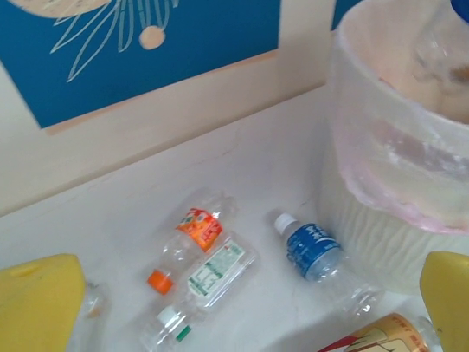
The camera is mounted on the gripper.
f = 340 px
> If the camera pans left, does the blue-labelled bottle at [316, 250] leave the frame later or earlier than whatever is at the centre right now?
earlier
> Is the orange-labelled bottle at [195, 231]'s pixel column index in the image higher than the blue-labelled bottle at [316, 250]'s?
no
